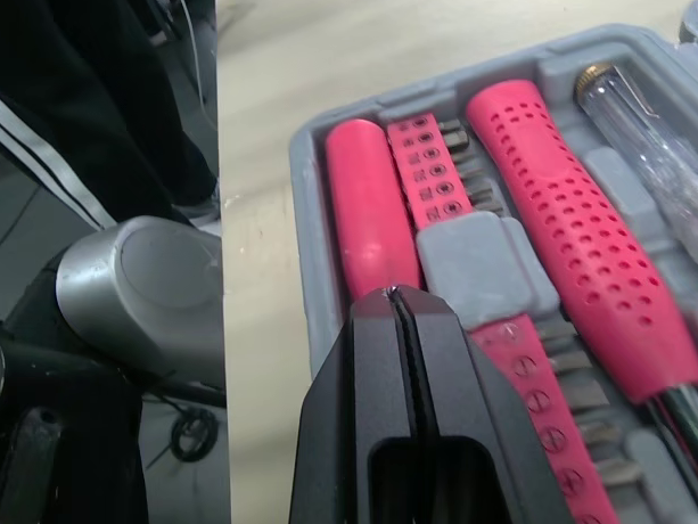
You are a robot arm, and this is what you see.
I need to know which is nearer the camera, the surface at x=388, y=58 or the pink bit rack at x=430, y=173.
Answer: The pink bit rack at x=430, y=173.
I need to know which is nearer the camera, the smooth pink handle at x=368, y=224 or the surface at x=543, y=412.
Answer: The surface at x=543, y=412.
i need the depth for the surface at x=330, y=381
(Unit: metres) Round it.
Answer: That's 0.07 m.
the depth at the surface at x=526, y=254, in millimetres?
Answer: That's 113 mm.
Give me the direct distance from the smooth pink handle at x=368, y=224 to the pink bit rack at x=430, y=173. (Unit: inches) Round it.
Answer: The distance is about 1 in.
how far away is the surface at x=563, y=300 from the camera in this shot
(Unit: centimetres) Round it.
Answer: 11 cm from the camera.
